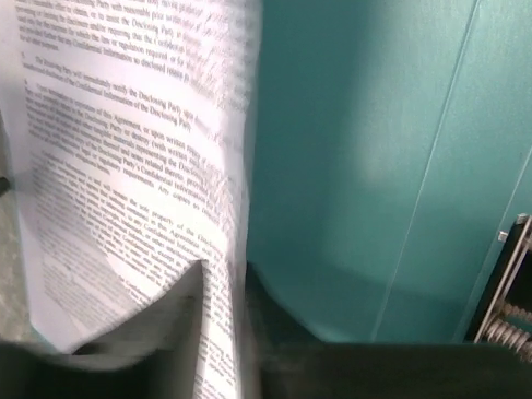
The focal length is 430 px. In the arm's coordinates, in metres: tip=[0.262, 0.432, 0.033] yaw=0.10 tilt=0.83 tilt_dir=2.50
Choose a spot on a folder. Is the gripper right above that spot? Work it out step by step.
Folder: pixel (370, 122)
Where the gripper would land: (247, 258)
Error right in the picture ~ 0.043 m
Error up in the picture ~ 0.053 m
Picture right, in the arm's axes = (cos(yaw), sin(yaw)) = (cos(0.10), sin(0.10)) = (0.995, 0.100)
Picture up, in the arm's axes = (-sin(yaw), cos(yaw)) = (-0.100, 0.995)
Move = error right * picture right + error up * picture up = 0.043 * (0.995, 0.100) + 0.053 * (-0.100, 0.995) = (0.037, 0.057) m
Target = tip + move = (0.262, 0.432) + (0.037, 0.057) = (0.299, 0.489) m
Distance to move = sqrt(0.037**2 + 0.057**2) = 0.068 m
Lined up (within 0.02 m)? 0.068 >= 0.02, so no
